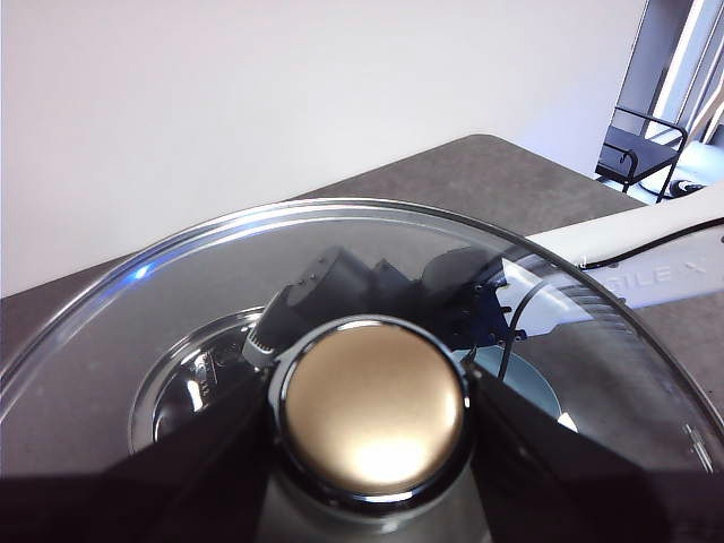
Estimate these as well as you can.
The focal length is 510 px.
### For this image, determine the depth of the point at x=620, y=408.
Somewhere near 17.8 cm.

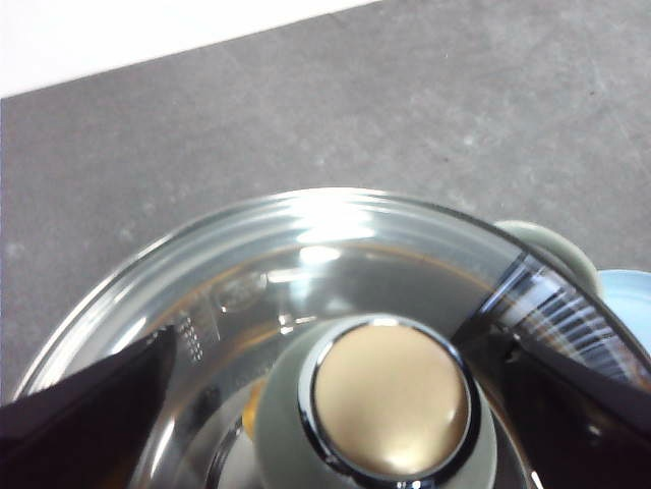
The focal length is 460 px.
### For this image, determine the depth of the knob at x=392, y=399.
Somewhere near 11.9 cm.

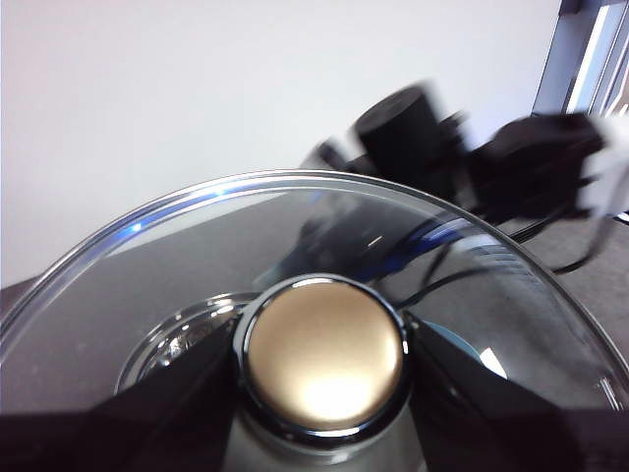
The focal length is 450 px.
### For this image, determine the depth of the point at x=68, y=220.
Somewhere near 79.1 cm.

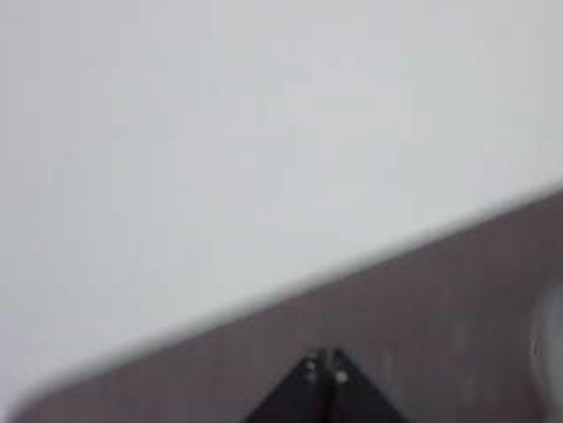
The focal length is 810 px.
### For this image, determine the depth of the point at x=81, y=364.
Somewhere near 89.0 cm.

